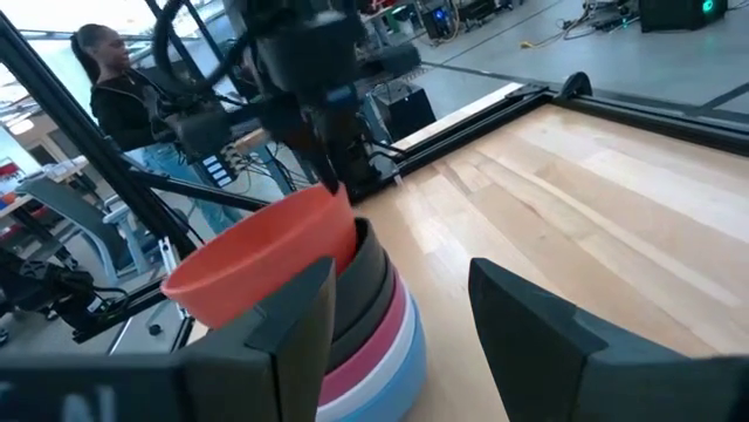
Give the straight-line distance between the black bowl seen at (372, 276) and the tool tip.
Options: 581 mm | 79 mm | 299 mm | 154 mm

154 mm

